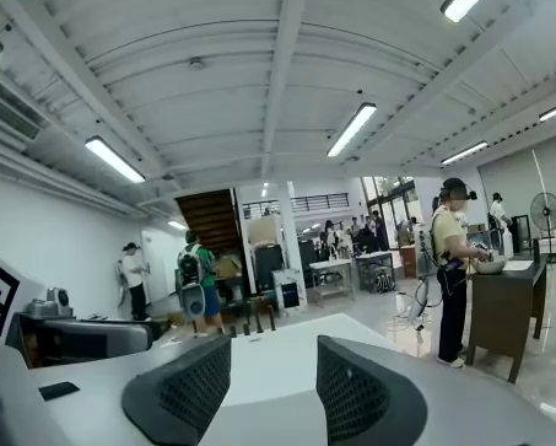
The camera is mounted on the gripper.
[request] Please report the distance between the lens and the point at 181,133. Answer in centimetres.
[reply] 224.8 centimetres
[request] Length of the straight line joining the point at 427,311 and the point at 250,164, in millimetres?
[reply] 3855 millimetres
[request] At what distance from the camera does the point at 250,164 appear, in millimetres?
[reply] 3588 millimetres
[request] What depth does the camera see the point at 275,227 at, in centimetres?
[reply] 507.4 centimetres
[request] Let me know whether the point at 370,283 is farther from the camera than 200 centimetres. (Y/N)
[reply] Y
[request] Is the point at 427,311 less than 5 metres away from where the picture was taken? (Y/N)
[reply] Y
